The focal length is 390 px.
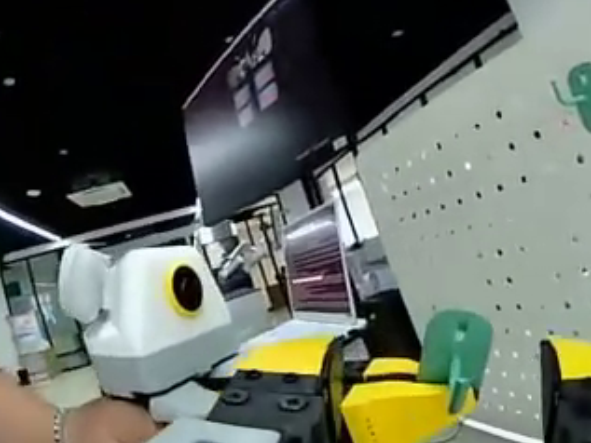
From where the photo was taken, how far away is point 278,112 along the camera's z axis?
738 millimetres

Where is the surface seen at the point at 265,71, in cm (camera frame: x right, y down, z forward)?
(-7.2, -29.2, 75.4)

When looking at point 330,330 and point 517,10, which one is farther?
point 517,10

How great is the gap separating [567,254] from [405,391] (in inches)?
6.44

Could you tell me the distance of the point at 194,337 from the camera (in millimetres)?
193

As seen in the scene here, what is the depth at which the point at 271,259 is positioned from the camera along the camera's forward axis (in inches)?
190.67

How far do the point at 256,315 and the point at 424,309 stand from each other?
14.145ft

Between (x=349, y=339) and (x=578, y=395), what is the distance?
667 mm

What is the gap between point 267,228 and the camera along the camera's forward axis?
4842mm

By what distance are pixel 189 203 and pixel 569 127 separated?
6417mm

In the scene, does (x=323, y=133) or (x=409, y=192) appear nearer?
(x=409, y=192)

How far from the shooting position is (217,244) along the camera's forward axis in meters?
5.325

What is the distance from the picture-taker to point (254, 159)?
2.741ft

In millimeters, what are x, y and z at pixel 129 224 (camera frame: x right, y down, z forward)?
(-2839, 149, 6261)

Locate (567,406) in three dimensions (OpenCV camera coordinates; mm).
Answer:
(53, 43, 63)

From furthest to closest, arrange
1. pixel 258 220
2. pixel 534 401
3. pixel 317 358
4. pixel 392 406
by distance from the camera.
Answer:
1. pixel 258 220
2. pixel 534 401
3. pixel 392 406
4. pixel 317 358

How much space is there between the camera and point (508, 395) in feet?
1.099

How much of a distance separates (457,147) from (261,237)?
182.67 inches

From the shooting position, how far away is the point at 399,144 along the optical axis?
0.380m

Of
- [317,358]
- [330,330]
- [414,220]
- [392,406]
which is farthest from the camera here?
[330,330]

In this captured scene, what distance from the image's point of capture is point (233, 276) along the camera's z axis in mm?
5107

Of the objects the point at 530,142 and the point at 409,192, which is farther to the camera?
the point at 409,192

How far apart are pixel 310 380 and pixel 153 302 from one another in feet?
0.371
